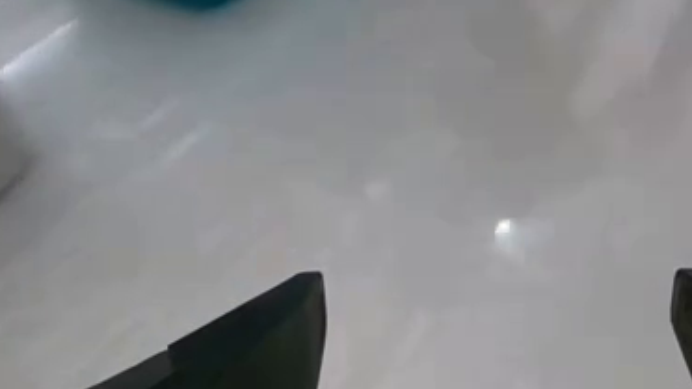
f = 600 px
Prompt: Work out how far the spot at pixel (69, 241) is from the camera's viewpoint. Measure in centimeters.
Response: 24.3 cm.

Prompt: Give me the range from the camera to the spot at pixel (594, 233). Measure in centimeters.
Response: 23.2 cm.

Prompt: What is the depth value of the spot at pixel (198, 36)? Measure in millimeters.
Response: 310 mm.

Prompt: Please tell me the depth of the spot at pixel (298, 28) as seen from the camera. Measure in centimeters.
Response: 31.1 cm.

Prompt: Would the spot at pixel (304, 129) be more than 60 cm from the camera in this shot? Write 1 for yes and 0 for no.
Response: 0

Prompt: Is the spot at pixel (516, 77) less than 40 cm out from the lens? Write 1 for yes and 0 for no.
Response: 1

